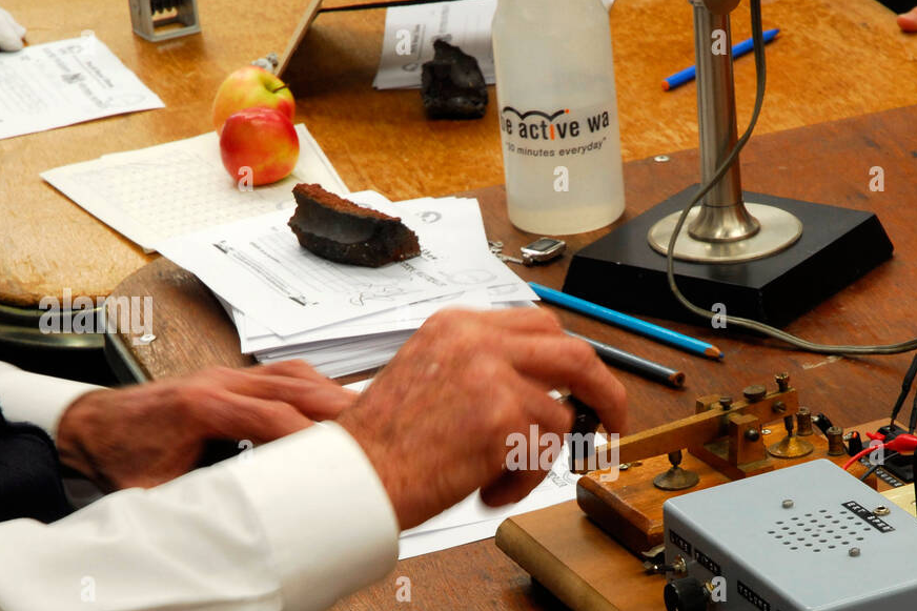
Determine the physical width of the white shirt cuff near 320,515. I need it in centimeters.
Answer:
8.5 centimeters, roughly.
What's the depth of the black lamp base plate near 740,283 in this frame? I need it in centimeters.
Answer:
Depth: 145.5 centimeters.
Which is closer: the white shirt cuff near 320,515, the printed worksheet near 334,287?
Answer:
The white shirt cuff is nearer.
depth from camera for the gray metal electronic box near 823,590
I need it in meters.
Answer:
Close to 1.006 meters.
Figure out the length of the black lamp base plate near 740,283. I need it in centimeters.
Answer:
I'd guess 23.6 centimeters.
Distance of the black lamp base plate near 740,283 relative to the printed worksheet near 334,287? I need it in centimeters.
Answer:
About 30.6 centimeters.
